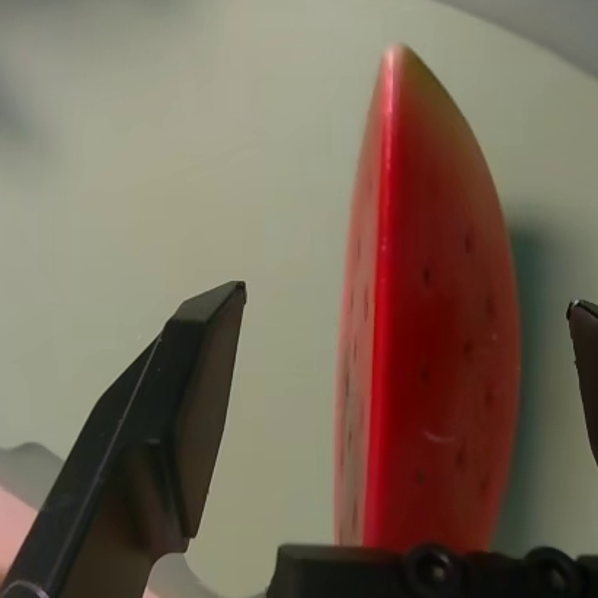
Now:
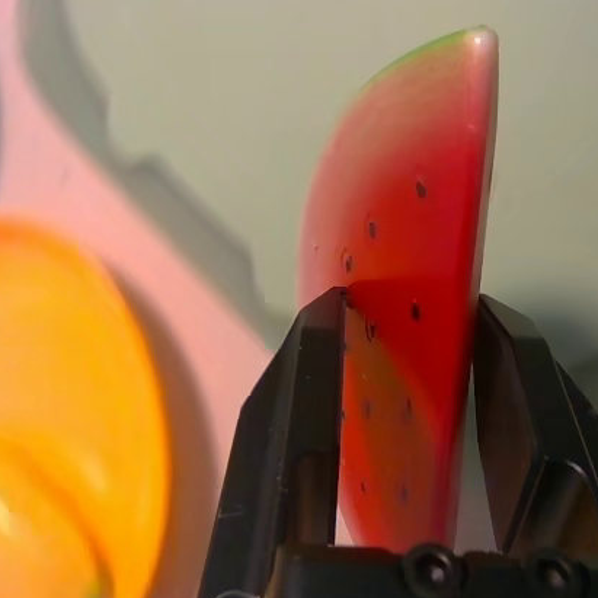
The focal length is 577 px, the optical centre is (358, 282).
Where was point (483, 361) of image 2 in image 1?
on the gripper
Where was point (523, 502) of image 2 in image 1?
on the gripper
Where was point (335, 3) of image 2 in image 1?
[201, 217]
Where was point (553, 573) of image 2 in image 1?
on the gripper
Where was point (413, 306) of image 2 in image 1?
on the gripper
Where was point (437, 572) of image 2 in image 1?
on the gripper
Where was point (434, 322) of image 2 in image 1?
on the gripper
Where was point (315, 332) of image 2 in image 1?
on the gripper
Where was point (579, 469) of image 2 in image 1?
on the gripper
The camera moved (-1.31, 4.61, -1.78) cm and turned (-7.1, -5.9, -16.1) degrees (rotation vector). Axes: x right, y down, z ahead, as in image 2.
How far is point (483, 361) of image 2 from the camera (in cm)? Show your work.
In image 1: it moves with the camera, so can't triangulate
Depth by eye ≈ 11.1 cm
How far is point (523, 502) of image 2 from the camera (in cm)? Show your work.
In image 1: it moves with the camera, so can't triangulate
Depth by eye ≈ 8.5 cm
